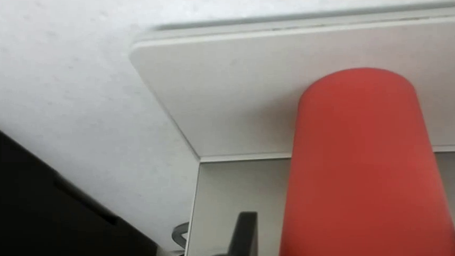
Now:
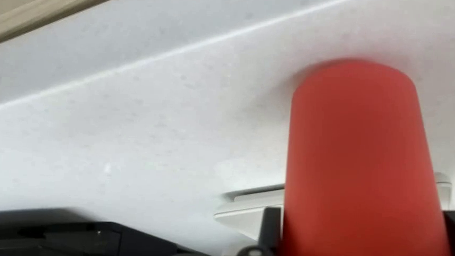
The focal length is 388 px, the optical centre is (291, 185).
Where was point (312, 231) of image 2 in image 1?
moved
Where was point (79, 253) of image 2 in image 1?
out of view
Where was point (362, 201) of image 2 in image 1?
moved
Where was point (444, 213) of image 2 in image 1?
on the gripper
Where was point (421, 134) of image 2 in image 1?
moved
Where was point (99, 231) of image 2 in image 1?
out of view
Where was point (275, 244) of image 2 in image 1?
on the gripper
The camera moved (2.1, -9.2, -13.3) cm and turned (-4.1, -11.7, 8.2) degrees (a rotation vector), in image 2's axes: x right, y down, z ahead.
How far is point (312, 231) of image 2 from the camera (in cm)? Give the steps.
In image 1: it moved, so can't triangulate
Depth by eye: about 14.2 cm
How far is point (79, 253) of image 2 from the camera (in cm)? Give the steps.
In image 1: out of view, so can't triangulate
Depth by eye: about 37.6 cm
